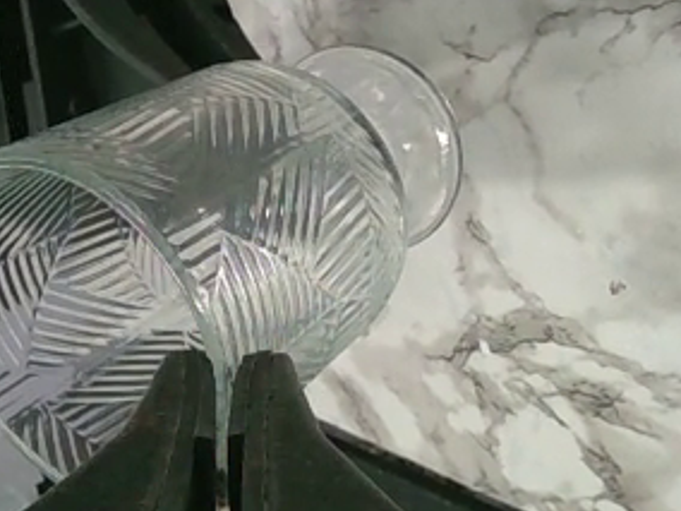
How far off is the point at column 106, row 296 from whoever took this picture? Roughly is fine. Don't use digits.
eighteen centimetres
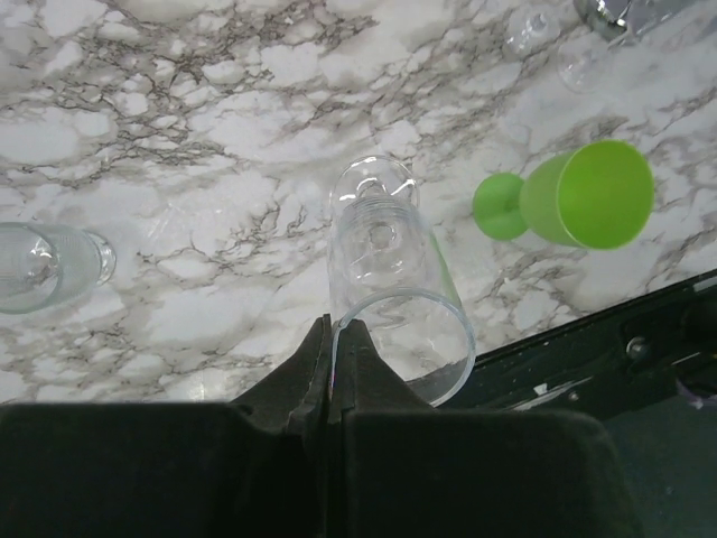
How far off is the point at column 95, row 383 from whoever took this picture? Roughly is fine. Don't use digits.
forty-four centimetres
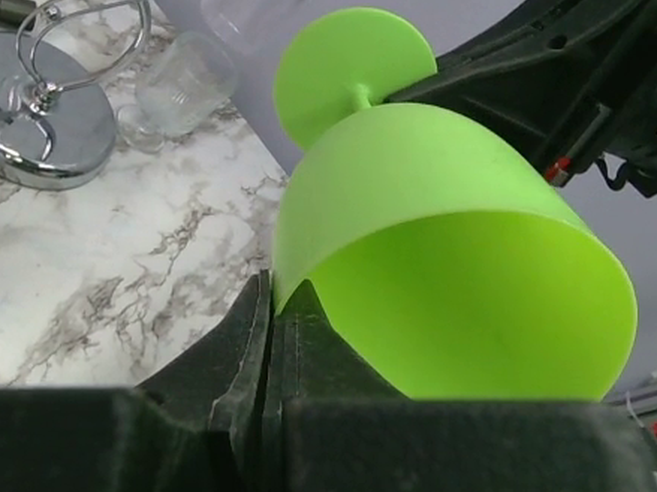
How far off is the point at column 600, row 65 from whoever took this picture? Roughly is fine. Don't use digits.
twenty-six centimetres
